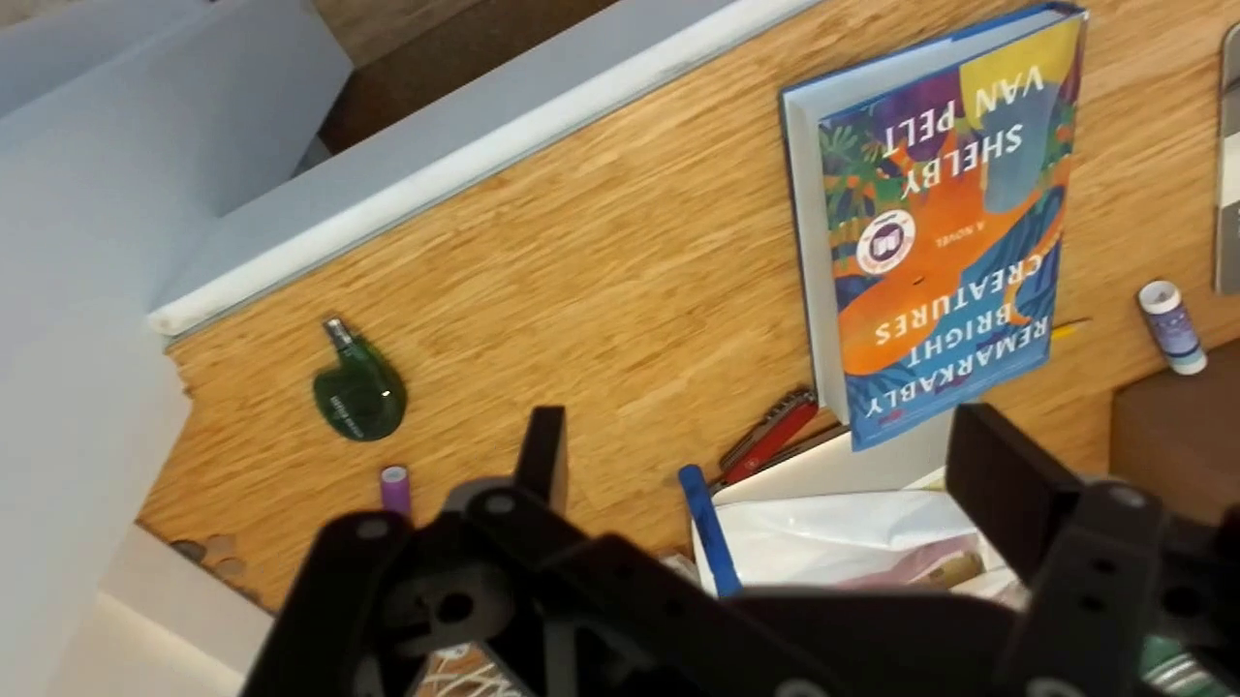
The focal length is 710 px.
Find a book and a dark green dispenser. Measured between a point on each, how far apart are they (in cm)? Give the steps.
Book: pixel (950, 242), depth ≈ 41.6 cm
Dark green dispenser: pixel (361, 393), depth ≈ 43.1 cm
Gap across the image ≈ 36.1 cm
Depth gap = 43.1 - 41.6 = 1.5 cm
Total distance = sqrt(gap across the image^2 + depth gap^2) = sqrt(36.1^2 + 1.5^2) = 36.1 cm
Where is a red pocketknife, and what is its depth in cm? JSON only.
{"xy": [770, 440], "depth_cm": 51.9}
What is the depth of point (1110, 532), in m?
0.10
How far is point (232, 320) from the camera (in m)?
0.41
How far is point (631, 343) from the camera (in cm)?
46.4
